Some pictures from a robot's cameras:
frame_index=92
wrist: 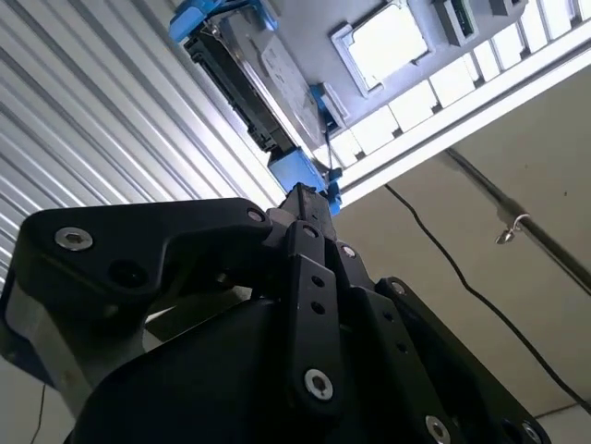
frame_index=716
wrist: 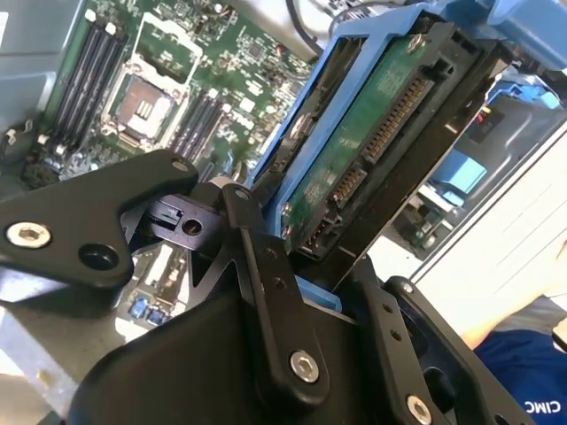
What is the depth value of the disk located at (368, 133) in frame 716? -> Around 4.3 in
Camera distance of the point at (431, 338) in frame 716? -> Around 4.1 in
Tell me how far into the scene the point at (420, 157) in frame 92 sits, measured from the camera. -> Around 13.9 in
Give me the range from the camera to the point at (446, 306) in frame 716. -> Around 24.0 in
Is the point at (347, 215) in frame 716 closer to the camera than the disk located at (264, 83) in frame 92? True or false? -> True
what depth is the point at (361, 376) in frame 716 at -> Around 3.2 in
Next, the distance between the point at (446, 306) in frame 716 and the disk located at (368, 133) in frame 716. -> Around 23.5 in
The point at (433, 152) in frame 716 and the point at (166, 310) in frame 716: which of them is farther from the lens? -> The point at (166, 310) in frame 716
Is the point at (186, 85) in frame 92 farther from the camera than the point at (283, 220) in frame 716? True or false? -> True
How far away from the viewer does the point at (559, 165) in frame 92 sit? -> Around 48.7 in
